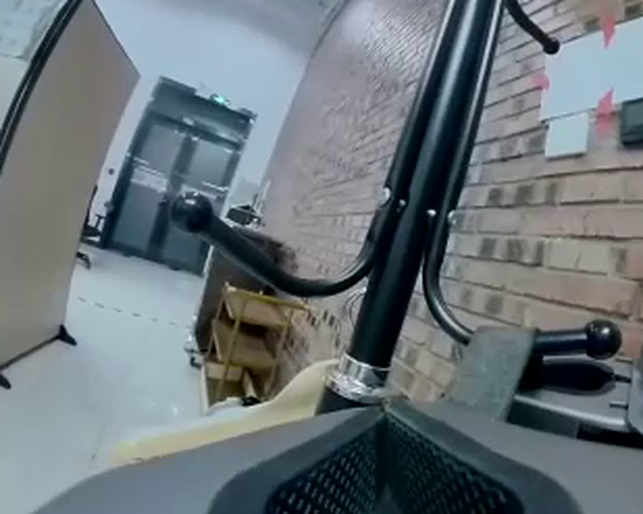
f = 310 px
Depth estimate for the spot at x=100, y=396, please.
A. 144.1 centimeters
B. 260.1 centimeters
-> A
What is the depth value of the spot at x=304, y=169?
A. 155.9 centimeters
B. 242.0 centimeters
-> B
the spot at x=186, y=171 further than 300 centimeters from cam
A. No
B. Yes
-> B
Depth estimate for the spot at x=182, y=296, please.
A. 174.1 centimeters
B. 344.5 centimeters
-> B
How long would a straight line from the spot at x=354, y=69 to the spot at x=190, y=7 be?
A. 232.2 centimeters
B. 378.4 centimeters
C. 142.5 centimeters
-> B
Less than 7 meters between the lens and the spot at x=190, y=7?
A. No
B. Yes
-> B
